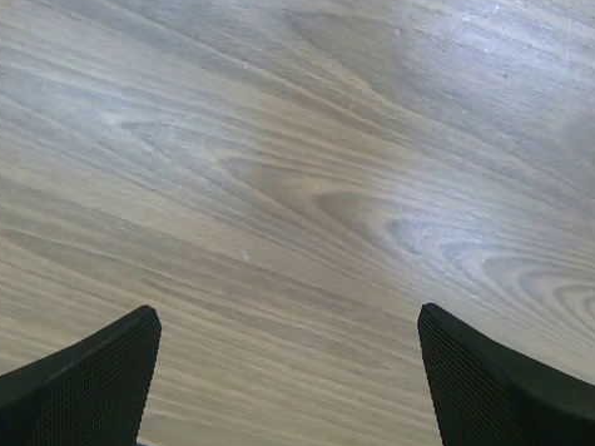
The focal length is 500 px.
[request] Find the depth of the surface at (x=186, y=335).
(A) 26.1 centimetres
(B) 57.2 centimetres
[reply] (A)
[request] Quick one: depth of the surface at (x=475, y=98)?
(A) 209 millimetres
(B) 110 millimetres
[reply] (A)
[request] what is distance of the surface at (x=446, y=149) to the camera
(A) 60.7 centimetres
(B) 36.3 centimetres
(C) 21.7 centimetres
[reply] (C)
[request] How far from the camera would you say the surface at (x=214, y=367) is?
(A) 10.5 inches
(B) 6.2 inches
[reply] (A)
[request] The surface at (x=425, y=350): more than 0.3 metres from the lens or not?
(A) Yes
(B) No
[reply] (B)
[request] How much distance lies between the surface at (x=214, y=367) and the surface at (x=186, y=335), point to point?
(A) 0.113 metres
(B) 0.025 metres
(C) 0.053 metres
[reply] (B)
